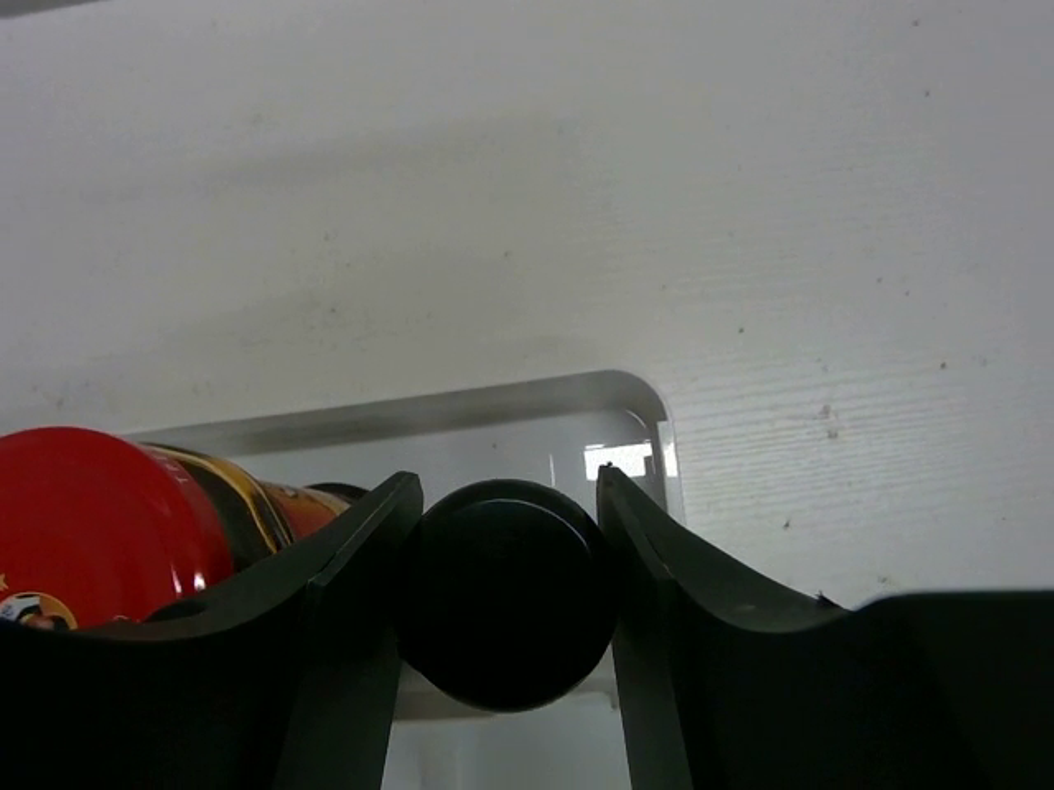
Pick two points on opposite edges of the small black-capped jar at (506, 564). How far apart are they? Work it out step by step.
Physical size ~ 4.2 cm
Edges: (506, 479), (506, 711)
Apparent size = 711 - 479 = 232 px
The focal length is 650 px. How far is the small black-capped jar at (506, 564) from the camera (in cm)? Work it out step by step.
Distance from the camera = focal length * physical size / apparent size = 650 * 4.2 / 232 = 11.8 cm
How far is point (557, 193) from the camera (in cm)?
25.8
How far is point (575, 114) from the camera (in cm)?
26.5
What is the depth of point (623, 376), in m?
0.237
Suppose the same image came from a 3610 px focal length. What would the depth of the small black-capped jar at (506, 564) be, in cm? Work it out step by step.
Distance from the camera = focal length * physical size / apparent size = 3610 * 4.2 / 232 = 65.4 cm
